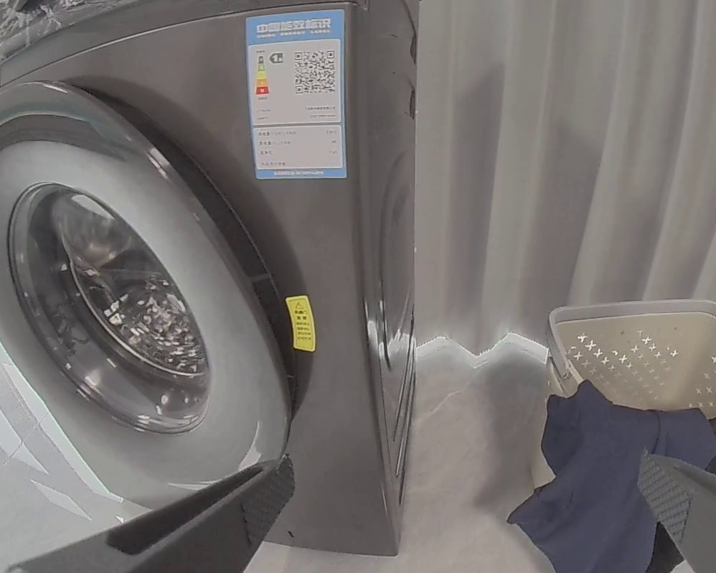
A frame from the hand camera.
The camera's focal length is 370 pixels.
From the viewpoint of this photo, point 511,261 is 875 mm away.
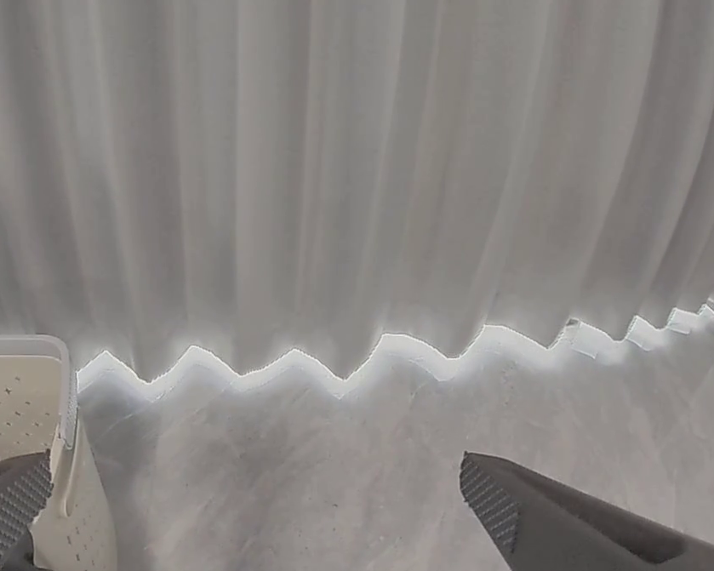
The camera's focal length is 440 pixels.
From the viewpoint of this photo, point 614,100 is 738 mm away.
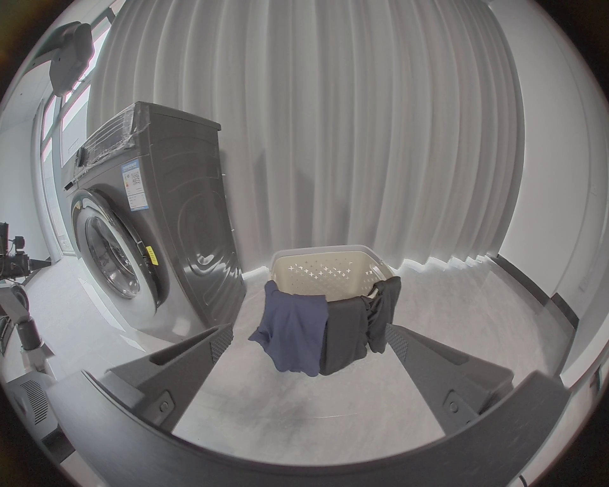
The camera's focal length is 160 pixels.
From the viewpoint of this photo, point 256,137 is 708 mm away.
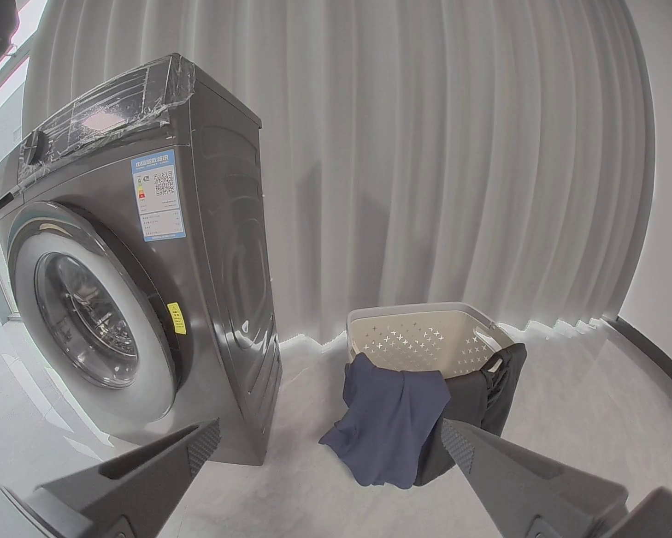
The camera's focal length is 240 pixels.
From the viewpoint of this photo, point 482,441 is 68 mm away.
